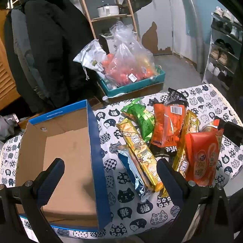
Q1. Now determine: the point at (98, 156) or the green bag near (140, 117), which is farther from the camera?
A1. The green bag near (140, 117) is more distant.

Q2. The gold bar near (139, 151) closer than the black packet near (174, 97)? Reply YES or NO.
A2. YES.

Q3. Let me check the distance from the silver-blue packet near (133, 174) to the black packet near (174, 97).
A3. Straight line: 30 cm.

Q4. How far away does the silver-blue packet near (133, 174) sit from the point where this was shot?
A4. It's about 25 cm away.

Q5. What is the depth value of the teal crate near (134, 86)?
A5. 55 cm from the camera.

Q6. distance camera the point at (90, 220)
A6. It's about 20 cm away.

